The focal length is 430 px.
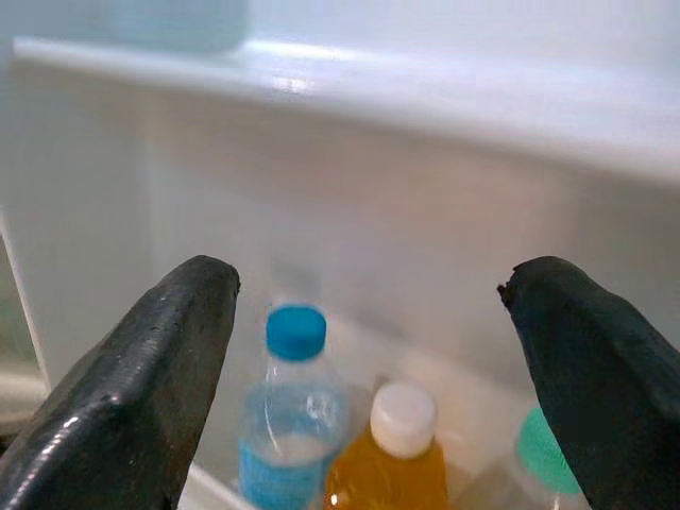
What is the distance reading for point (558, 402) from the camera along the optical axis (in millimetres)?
82

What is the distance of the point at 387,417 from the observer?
18.2 cm

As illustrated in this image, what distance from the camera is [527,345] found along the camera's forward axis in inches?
3.73

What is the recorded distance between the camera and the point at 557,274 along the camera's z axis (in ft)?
0.287

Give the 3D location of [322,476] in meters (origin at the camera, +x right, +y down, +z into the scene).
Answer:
(-0.008, 0.109, 0.204)

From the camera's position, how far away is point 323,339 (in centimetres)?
19.2

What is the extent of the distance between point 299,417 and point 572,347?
0.154 meters

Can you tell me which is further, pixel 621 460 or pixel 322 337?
pixel 322 337

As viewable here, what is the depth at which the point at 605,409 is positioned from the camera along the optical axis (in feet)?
0.225

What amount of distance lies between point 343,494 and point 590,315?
0.166m

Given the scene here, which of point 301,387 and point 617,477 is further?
point 301,387

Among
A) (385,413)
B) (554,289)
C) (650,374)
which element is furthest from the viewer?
(385,413)

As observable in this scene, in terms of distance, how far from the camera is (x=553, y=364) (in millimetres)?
83

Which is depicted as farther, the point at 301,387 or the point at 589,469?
the point at 301,387

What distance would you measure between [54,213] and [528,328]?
0.236 meters

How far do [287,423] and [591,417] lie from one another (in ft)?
0.525

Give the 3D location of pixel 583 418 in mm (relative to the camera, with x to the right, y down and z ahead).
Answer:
(43, 30, 74)

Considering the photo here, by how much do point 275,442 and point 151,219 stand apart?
0.501ft

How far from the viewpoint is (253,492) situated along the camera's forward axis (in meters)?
0.220

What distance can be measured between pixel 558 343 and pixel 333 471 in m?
0.156

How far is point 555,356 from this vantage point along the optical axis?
3.24 inches

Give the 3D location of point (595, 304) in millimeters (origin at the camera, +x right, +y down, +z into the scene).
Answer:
(45, 10, 74)

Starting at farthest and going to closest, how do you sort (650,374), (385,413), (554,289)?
(385,413)
(554,289)
(650,374)
